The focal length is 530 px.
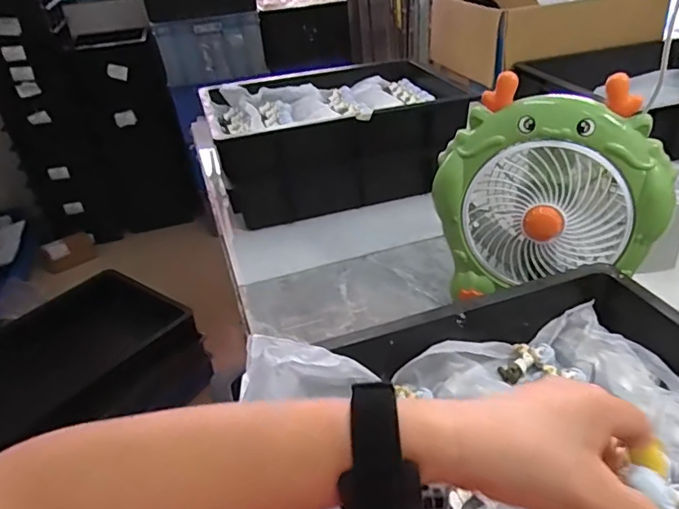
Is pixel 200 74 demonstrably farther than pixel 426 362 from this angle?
Yes

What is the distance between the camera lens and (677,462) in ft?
1.439

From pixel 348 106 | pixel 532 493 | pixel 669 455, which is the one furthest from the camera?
pixel 348 106

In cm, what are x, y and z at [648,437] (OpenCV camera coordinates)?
(16.3, 9.7, 27.3)

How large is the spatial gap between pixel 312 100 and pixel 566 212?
23.23 inches

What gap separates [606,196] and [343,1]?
191.3 centimetres

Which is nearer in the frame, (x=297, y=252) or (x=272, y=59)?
(x=297, y=252)

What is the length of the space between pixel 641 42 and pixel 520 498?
1331 mm

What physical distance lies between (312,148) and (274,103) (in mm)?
260

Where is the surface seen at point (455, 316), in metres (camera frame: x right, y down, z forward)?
(0.117, 0.062, 0.528)

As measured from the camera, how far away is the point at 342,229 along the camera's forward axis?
897 millimetres

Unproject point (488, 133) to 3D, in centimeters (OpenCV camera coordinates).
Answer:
(16.1, -13.1, 56.7)

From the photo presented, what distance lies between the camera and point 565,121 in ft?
1.739

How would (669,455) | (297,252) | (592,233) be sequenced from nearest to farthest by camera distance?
(669,455), (592,233), (297,252)

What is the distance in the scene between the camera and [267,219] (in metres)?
0.895

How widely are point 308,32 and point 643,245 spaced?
197.9 centimetres

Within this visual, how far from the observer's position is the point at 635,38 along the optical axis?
3.978 ft

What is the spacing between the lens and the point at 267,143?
2.669 feet

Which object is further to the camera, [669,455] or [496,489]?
[669,455]

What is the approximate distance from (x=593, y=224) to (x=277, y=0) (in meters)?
2.069

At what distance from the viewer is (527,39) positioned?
46.28 inches

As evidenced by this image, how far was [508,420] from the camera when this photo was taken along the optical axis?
229 mm

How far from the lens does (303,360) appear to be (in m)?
0.468
